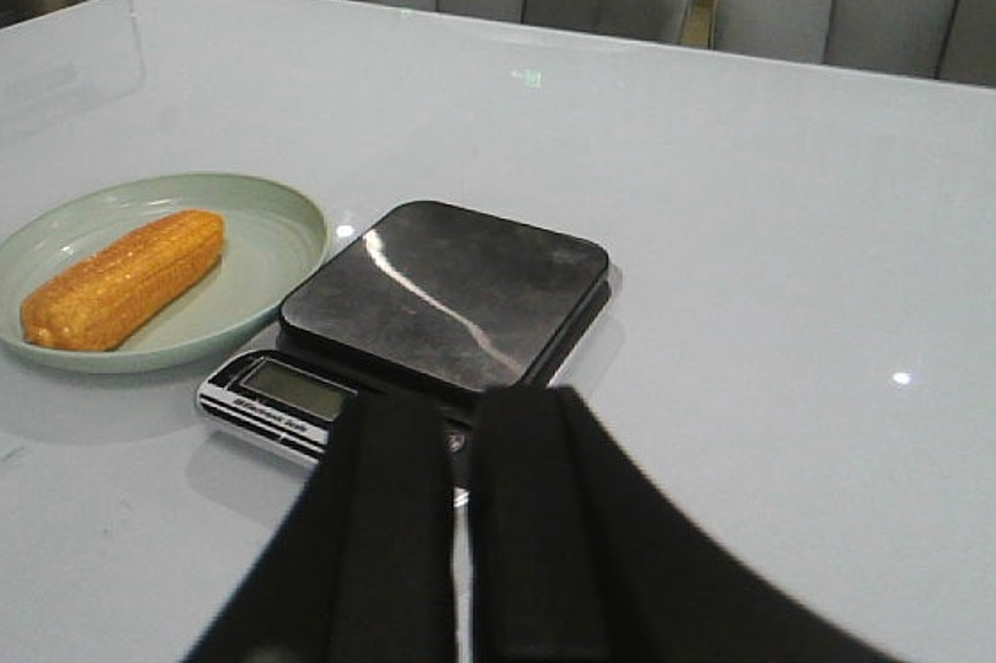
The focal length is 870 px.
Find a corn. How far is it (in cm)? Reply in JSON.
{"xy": [86, 308], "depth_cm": 44.5}
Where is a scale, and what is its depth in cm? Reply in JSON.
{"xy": [450, 303], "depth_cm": 44.0}
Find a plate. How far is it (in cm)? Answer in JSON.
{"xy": [276, 240], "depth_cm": 55.6}
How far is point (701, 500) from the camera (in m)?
0.380
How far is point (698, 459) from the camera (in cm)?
40.0
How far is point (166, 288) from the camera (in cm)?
49.0
